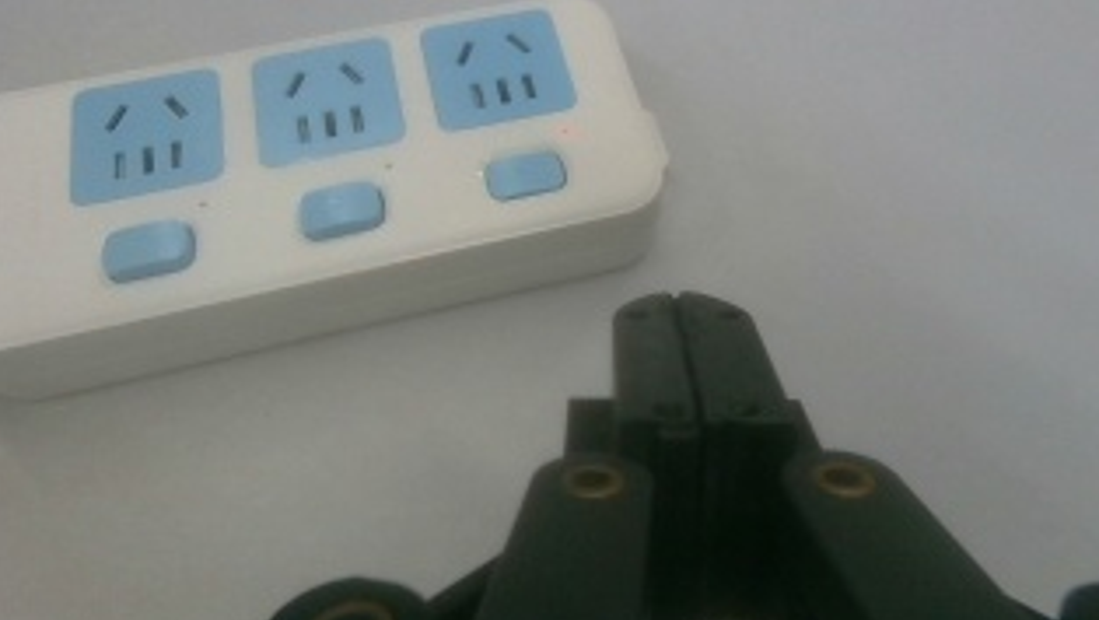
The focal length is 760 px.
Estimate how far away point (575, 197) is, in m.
0.17
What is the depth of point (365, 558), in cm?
16.8
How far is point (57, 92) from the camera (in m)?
0.18
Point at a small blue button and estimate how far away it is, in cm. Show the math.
Location: (344, 208)
Opposite edges: (303, 220), (384, 200)
Apparent size = sqrt((384 - 303)^2 + (220 - 200)^2) = 83 px
True size ≈ 1.8 cm
Depth = focal length * true size / apparent size = 760 * 1.8 / 83 = 16.5 cm
